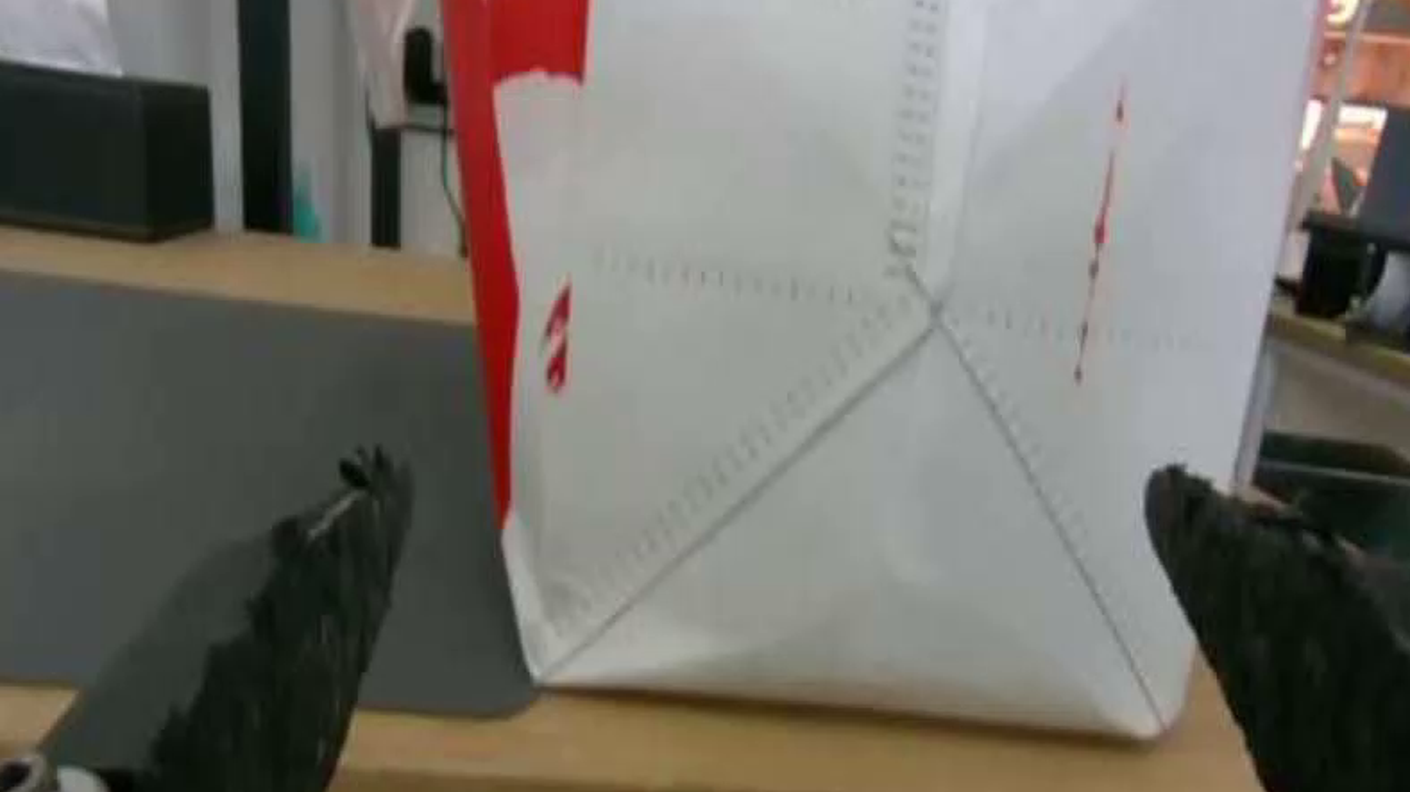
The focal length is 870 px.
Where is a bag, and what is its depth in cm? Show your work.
Pixel: (877, 152)
Edges: (476, 289), (1269, 289)
Span in the image = 1269 - 476 = 793 px
Real span ~ 22.5 cm
Distance from the camera = focal length * real span / span in the image = 870 * 22.5 / 793 = 24.7 cm
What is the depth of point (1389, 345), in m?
1.218
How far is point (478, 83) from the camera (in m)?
0.249
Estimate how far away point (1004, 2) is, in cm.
22.1
